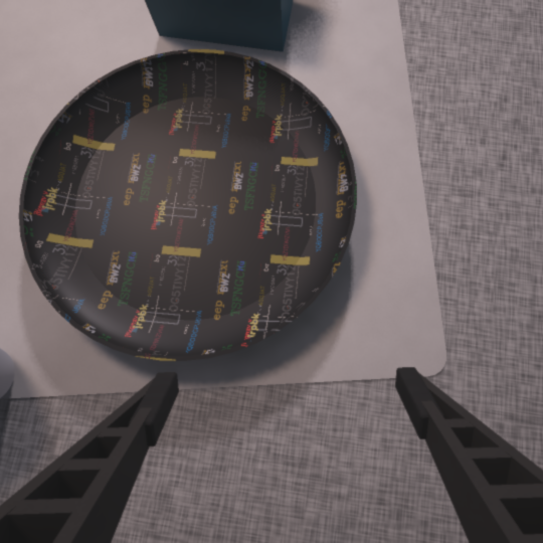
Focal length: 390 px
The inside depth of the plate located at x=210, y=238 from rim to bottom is 1.6 cm.
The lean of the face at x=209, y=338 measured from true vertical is 58°.
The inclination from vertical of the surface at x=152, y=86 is 61°.
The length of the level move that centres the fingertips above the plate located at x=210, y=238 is 12.2 cm.
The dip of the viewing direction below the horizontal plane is 75°.
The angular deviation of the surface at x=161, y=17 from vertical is 0°.
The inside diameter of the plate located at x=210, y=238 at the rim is 19.2 cm.
